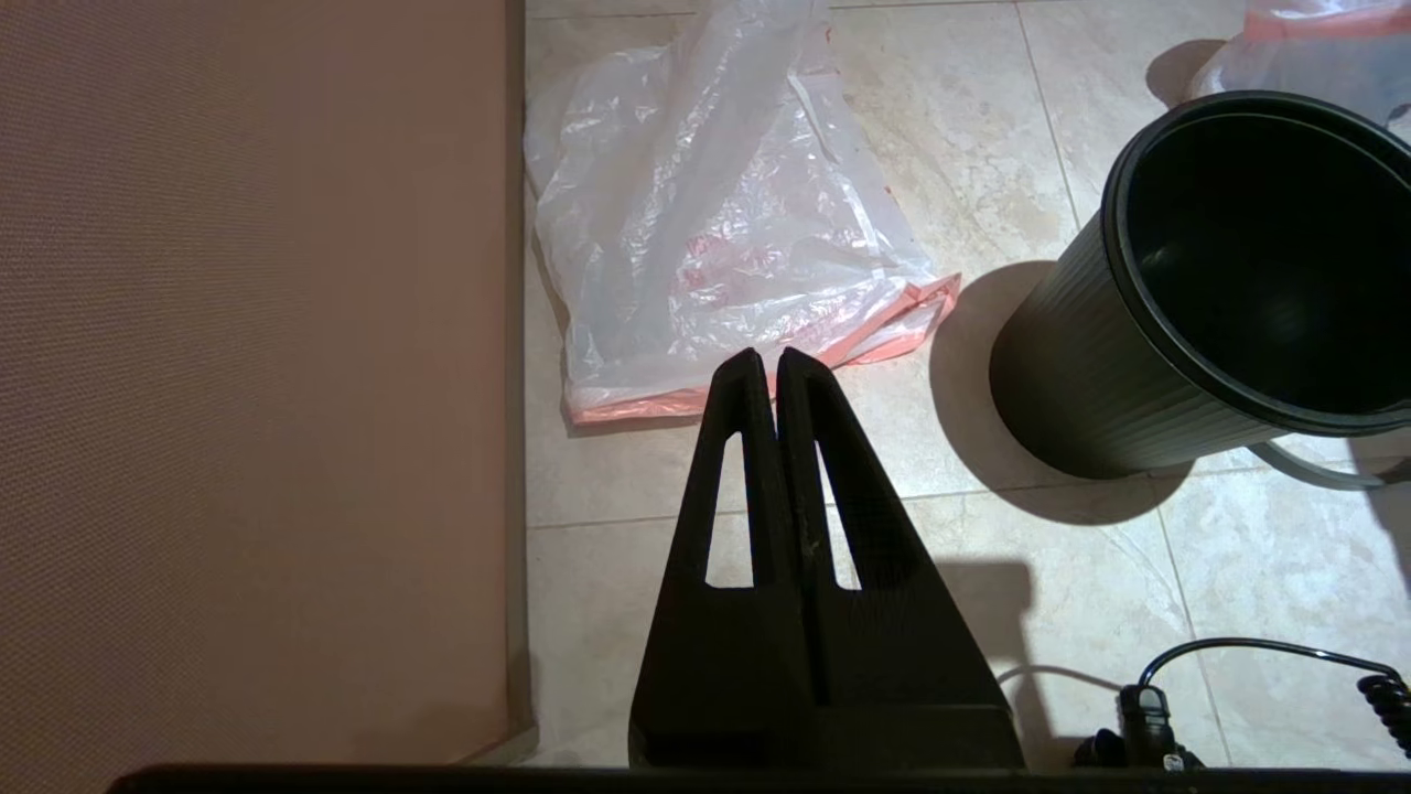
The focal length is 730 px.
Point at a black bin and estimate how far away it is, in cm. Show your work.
Location: (1251, 180)
Endpoints: (1200, 100), (1200, 455)
Apparent size = 455 − 100 = 355 px
Actual size ≈ 25.6 cm
Distance = focal length × actual size ÷ apparent size = 730 × 25.6 ÷ 355 = 52.6 cm
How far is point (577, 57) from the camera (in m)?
0.821
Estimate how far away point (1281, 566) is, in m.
0.675
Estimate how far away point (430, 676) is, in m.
0.445
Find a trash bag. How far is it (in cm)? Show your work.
Location: (728, 238)
Endpoints: (543, 254), (873, 157)
Apparent size = √((873 − 543)² + (254 − 157)²) = 344 px
Actual size ≈ 37.4 cm
Distance = focal length × actual size ÷ apparent size = 730 × 37.4 ÷ 344 = 79.4 cm
